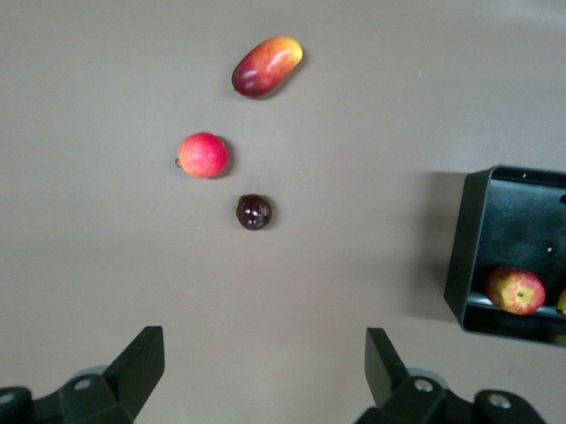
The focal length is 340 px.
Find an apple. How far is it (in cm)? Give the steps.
Position in the image: (516, 291)
Endpoints: (509, 312), (521, 269)
Apparent span = √((521 - 509)² + (312 - 269)²) = 45 px
Actual span ≈ 6.9 cm
Distance from the camera = focal length × actual span / apparent span = 340 × 6.9 / 45 = 52.1 cm
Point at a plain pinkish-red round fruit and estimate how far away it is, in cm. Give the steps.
Position in the image: (203, 154)
Endpoints: (178, 155), (227, 155)
Apparent span = 227 - 178 = 49 px
Actual span ≈ 7.8 cm
Distance from the camera = focal length × actual span / apparent span = 340 × 7.8 / 49 = 54.1 cm
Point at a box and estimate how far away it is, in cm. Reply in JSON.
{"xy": [511, 218], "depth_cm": 55.8}
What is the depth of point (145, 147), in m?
0.618
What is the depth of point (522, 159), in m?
0.548
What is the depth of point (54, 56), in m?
0.617
